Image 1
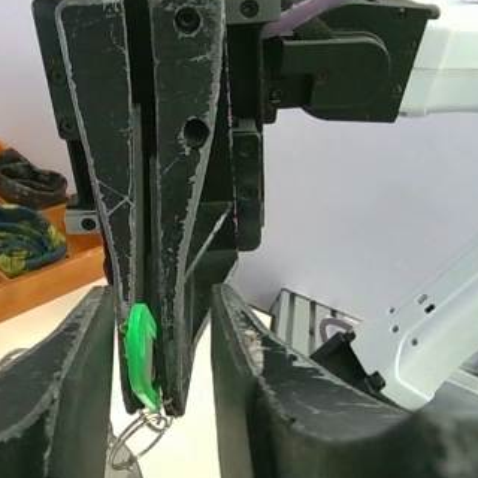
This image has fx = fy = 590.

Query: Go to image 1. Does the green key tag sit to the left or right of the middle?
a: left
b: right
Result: a
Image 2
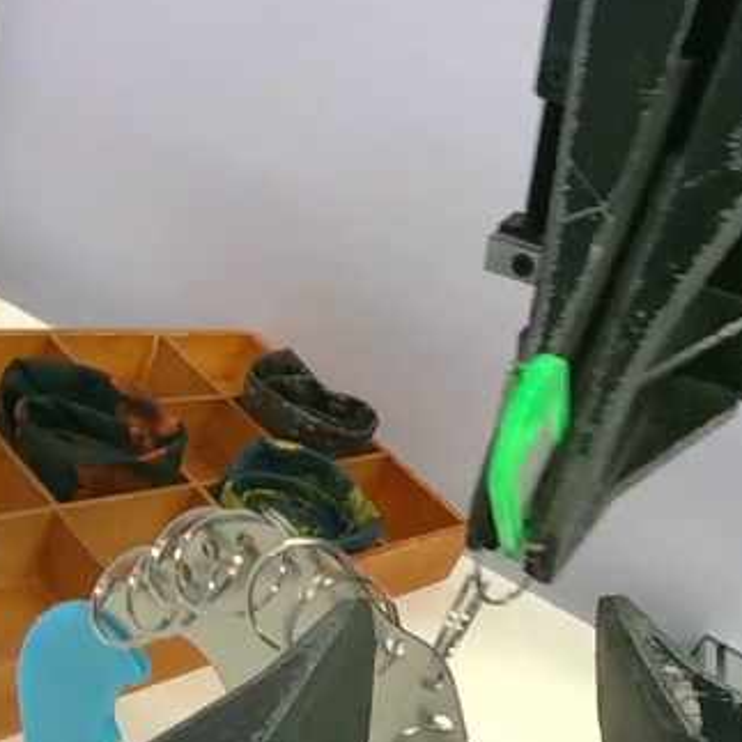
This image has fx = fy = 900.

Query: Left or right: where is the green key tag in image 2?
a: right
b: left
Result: a
